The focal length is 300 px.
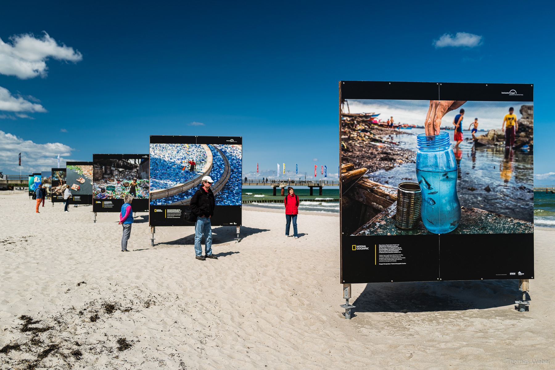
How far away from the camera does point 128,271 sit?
19.5 feet

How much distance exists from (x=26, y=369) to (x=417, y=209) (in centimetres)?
492

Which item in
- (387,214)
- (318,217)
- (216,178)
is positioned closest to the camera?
(387,214)

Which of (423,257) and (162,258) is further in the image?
(162,258)

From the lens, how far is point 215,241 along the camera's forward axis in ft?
33.2

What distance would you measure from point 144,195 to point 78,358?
11905 millimetres

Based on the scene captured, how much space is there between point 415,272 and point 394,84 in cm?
282

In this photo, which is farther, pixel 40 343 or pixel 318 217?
pixel 318 217

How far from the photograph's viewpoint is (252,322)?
14.6 feet

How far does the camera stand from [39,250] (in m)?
7.78

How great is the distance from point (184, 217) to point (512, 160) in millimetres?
6600

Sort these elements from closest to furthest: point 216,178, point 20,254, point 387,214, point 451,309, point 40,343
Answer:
point 40,343
point 387,214
point 451,309
point 20,254
point 216,178

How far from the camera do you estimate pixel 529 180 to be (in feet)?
14.7

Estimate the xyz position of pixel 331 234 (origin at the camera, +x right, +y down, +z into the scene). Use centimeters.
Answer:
(224, 204, 1223)

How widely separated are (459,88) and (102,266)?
7.48m

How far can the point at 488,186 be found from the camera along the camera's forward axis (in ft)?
14.3

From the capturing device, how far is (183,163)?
9148 millimetres

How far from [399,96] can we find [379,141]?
2.42 feet

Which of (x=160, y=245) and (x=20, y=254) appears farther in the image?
(x=160, y=245)

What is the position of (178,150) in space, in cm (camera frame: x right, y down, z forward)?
(-307, -108, 912)

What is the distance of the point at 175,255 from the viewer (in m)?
7.70

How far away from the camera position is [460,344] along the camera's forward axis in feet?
12.4

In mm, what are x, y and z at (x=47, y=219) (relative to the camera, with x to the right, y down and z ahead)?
(-11486, 1710, 14750)
